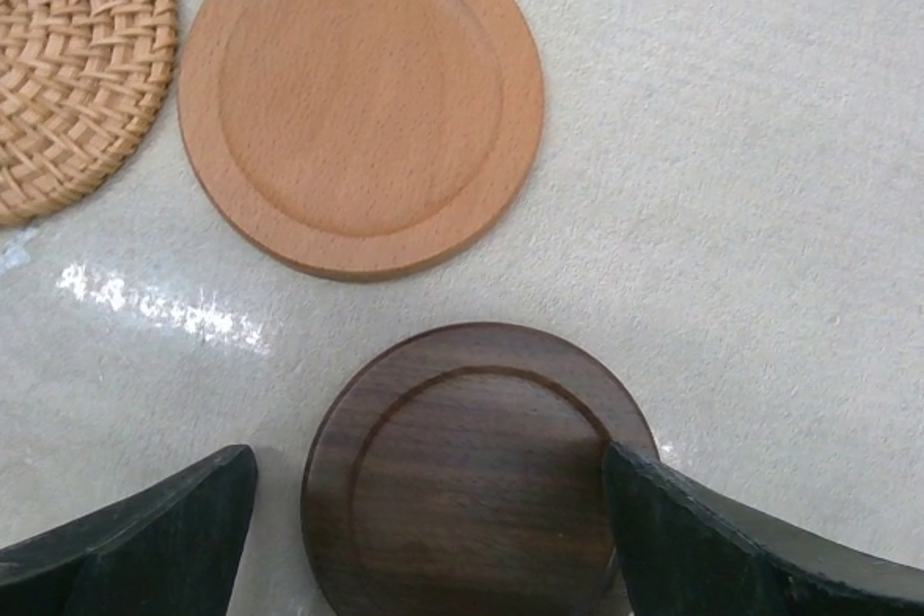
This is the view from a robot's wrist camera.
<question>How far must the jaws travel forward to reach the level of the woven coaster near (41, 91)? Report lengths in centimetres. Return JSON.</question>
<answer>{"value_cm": 6.9}</answer>
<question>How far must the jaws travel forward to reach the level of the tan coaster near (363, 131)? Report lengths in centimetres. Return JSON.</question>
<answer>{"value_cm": 6.4}</answer>
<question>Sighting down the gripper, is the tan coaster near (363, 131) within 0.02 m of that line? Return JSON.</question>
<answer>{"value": false}</answer>
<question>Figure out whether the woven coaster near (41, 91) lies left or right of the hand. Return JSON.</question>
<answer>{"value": "left"}</answer>
